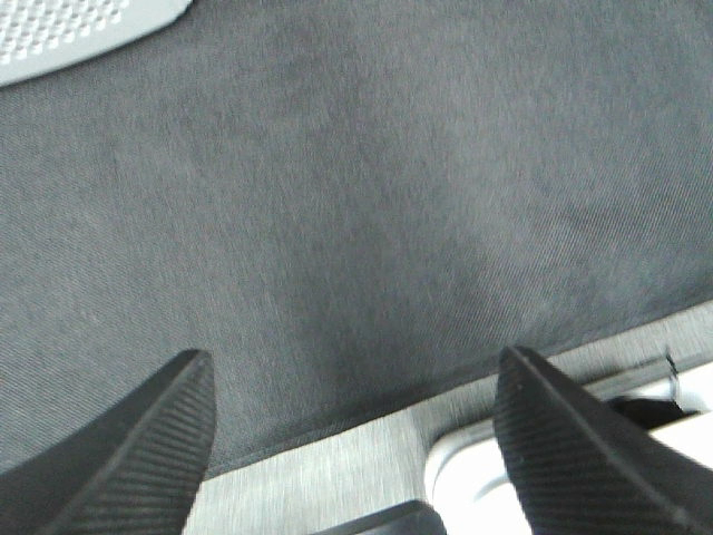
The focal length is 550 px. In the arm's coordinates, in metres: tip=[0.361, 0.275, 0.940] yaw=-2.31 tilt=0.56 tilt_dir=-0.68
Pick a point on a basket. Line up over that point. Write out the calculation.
Basket: pixel (78, 27)
Spot straight below the gripper: (358, 363)
Gap right in the picture ≈ -0.175 m
Gap up in the picture ≈ 0.201 m
Picture right, in the arm's axes = (cos(yaw), sin(yaw)) = (cos(-2.31), sin(-2.31)) = (-0.674, -0.739)
Picture up, in the arm's axes = (-sin(yaw), cos(yaw)) = (0.739, -0.674)
Move = gap right · picture right + gap up · picture up = -0.175 · (-0.674, -0.739) + 0.201 · (0.739, -0.674) = (0.266, -0.006) m
New position = tip + move = (0.361, 0.275) + (0.266, -0.006) = (0.627, 0.269) m
Length of the move = √(0.266² + (-0.006)²) = 0.266 m
Lined up to begin with (within 0.02 m)? 0.266 ≥ 0.02, so no
